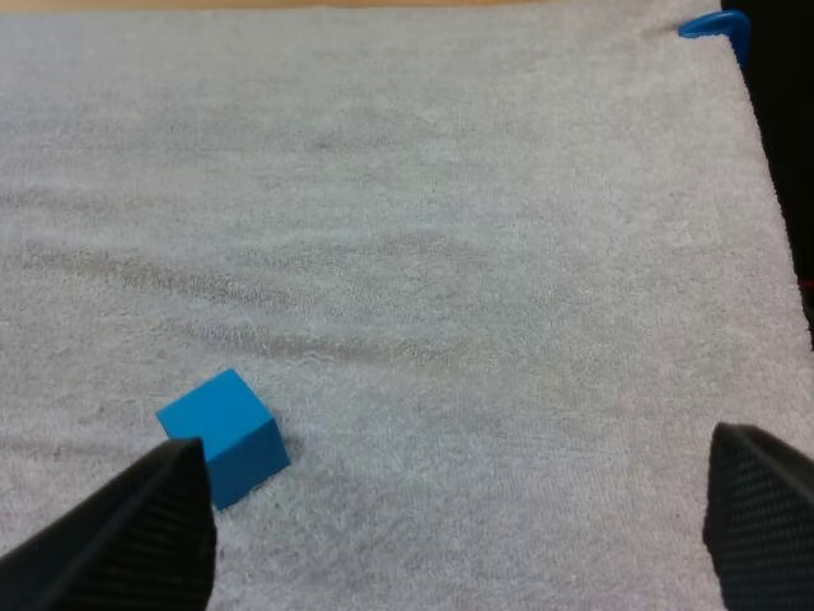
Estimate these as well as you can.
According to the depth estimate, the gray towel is 0.417 metres from the camera.
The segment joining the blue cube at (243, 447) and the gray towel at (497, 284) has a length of 0.165 metres.
